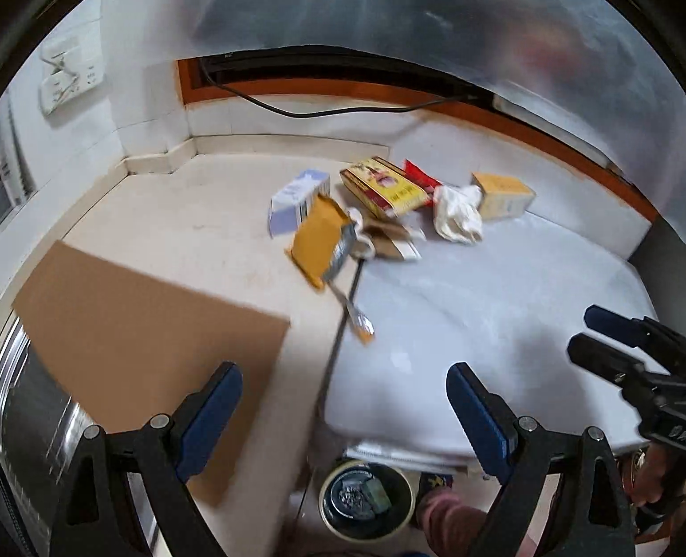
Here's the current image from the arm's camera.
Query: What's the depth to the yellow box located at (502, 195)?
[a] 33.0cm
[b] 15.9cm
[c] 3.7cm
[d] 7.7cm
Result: a
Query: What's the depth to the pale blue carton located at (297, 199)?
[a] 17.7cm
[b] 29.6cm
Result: b
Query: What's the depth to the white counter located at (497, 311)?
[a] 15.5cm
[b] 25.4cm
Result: b
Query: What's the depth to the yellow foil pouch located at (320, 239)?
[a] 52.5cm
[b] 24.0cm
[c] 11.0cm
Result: b
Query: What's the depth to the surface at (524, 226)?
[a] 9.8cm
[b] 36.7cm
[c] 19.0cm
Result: b
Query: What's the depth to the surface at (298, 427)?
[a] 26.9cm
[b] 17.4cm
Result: b
